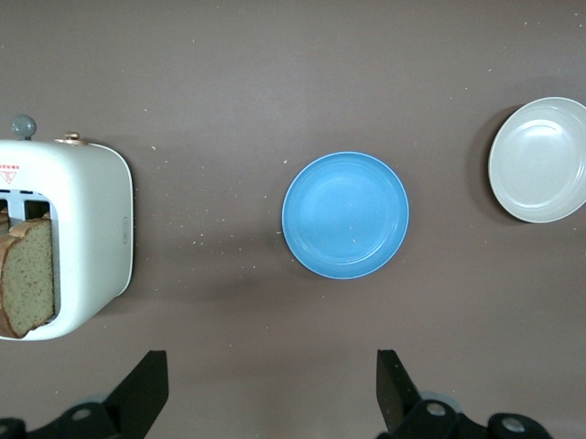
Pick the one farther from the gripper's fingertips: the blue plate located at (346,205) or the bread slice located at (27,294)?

the blue plate

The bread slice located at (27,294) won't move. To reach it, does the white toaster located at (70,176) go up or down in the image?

down

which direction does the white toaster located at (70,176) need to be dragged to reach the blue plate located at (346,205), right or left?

right

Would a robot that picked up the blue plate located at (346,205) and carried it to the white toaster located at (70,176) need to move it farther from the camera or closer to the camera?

closer

